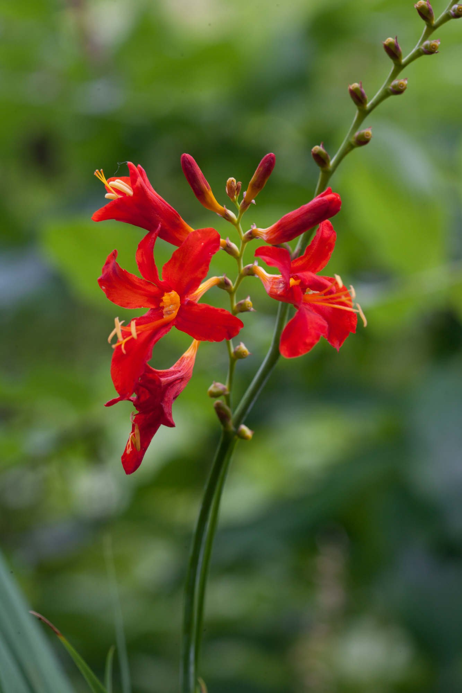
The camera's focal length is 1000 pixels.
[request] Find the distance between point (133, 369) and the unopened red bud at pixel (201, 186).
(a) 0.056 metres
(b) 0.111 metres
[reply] a
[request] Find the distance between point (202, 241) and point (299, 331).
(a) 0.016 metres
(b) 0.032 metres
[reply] b
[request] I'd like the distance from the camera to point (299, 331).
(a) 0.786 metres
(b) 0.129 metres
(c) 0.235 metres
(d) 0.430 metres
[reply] c
